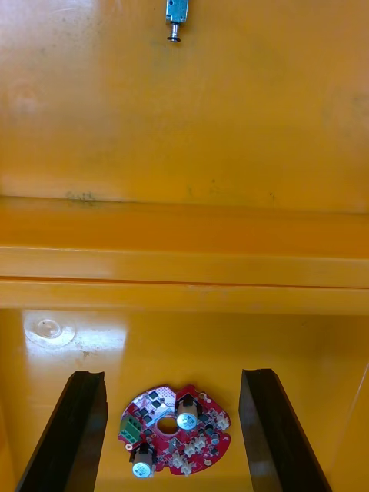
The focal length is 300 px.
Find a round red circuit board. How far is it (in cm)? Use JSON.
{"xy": [173, 441], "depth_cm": 25.0}
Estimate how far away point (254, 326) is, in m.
0.225
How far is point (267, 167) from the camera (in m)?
0.185
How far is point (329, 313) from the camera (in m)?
0.146
